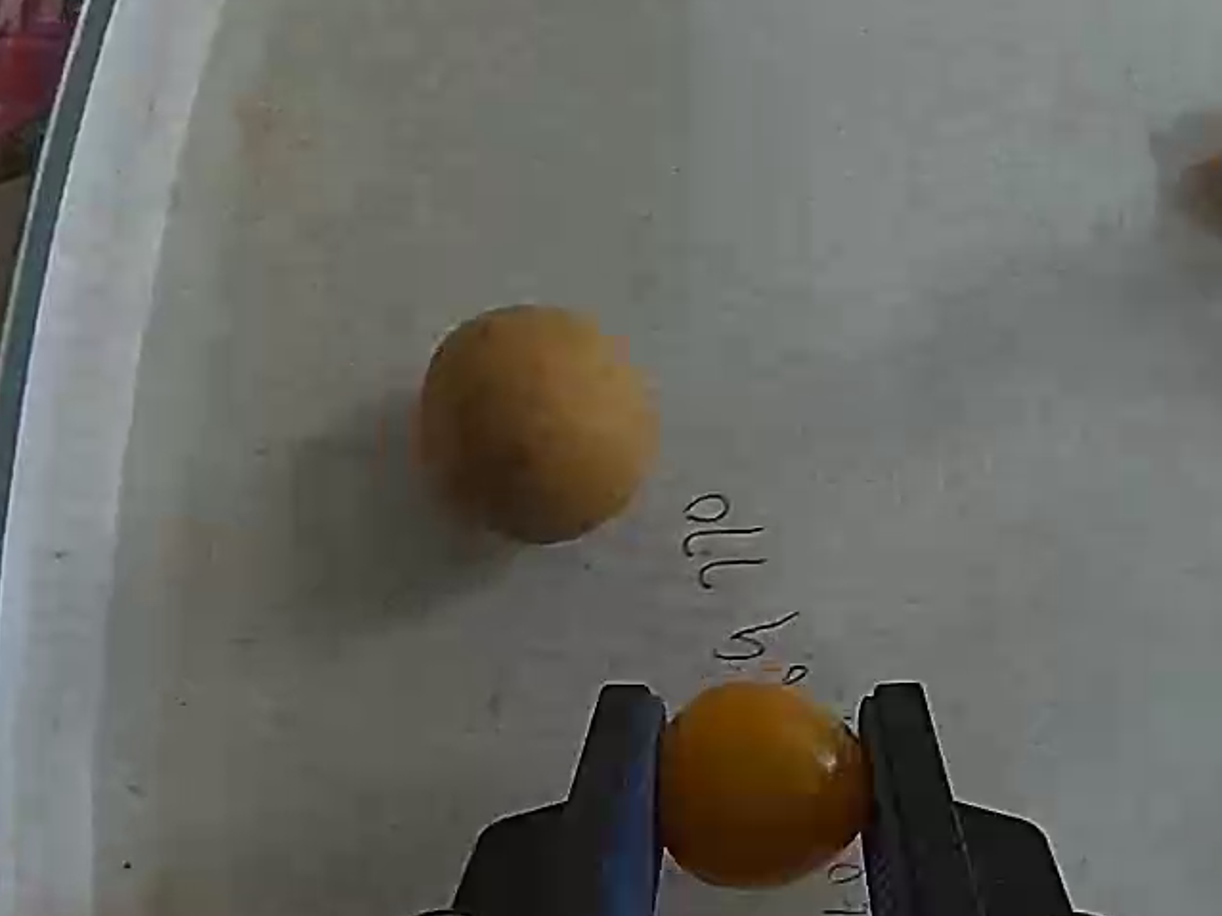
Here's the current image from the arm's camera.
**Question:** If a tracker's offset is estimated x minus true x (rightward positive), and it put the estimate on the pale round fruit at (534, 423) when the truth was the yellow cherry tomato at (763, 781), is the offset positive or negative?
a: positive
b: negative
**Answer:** b

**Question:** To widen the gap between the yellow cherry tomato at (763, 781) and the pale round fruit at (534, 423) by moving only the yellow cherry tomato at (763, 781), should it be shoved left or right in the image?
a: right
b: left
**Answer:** a

